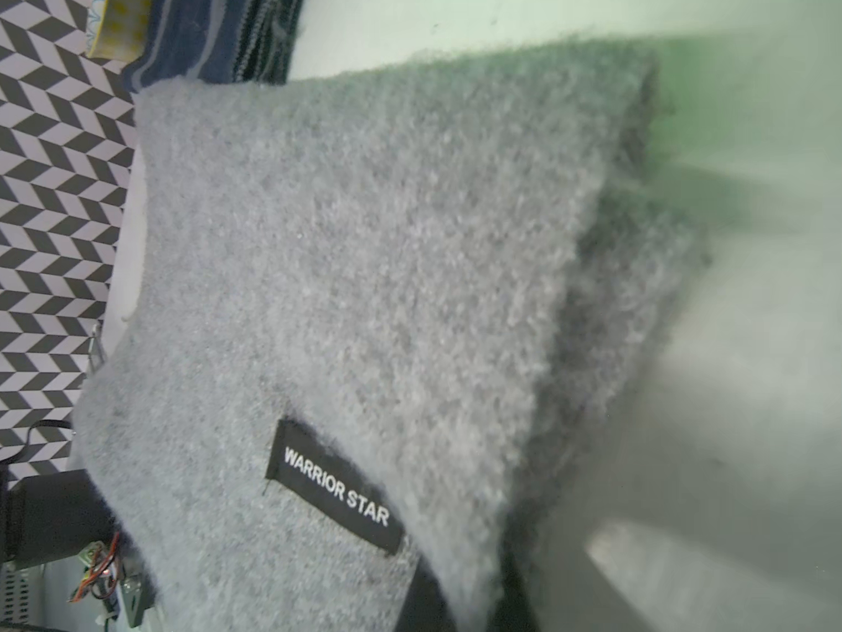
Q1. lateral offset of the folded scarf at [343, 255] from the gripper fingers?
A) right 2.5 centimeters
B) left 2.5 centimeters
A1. B

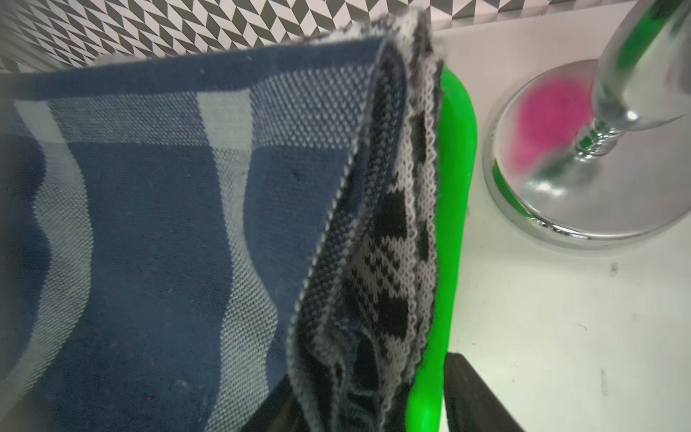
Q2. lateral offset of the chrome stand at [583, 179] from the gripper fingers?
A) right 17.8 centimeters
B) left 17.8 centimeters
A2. A

